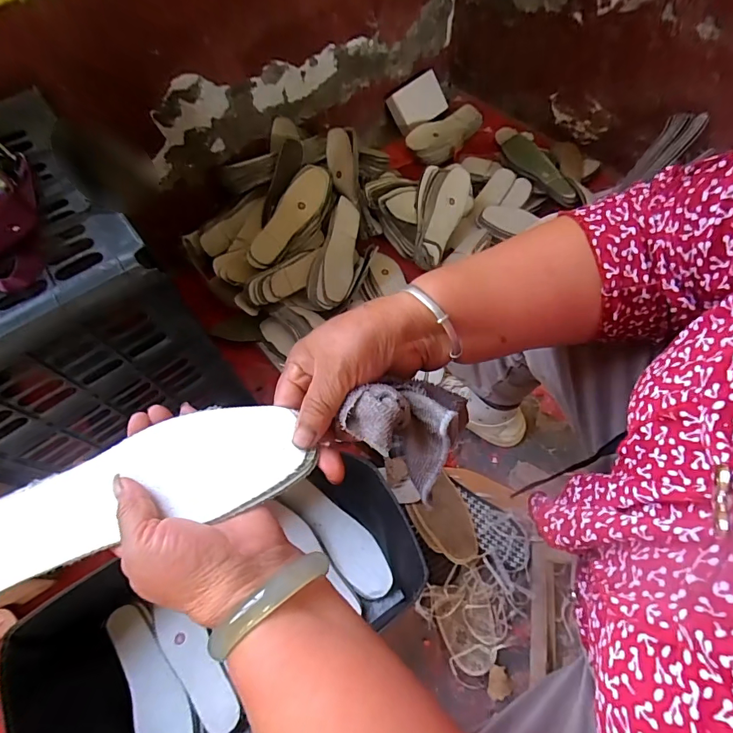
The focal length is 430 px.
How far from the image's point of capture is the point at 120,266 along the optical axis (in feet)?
1.263

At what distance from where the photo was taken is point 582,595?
0.319 meters

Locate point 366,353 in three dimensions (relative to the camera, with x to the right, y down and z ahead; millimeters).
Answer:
(0, -8, 271)

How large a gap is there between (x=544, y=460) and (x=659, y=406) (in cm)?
55.2

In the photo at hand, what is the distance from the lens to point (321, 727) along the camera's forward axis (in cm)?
19.2

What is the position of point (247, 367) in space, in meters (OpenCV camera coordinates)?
(-0.241, 0.003, 0.868)

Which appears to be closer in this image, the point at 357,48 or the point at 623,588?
the point at 623,588

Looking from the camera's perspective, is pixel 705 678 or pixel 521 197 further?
pixel 521 197

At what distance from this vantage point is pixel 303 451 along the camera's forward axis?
0.274 metres

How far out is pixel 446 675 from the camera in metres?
0.641

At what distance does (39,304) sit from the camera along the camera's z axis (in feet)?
1.204

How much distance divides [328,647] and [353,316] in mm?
184

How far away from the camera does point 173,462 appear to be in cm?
27.7

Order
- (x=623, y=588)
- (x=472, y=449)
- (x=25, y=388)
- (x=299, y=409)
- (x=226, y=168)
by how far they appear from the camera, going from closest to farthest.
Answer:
(x=623, y=588) → (x=299, y=409) → (x=25, y=388) → (x=472, y=449) → (x=226, y=168)

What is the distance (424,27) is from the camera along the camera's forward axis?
1.120 meters

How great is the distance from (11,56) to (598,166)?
3.864 ft

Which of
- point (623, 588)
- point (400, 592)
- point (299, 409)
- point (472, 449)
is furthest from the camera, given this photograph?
point (472, 449)

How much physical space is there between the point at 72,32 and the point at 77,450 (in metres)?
0.602

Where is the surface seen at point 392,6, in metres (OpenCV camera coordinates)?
(0.060, -0.841, 1.005)

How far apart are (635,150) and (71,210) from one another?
1.155 metres

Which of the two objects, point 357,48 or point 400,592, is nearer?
point 400,592

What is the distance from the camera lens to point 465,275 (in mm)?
287

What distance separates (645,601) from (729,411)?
9.7 centimetres
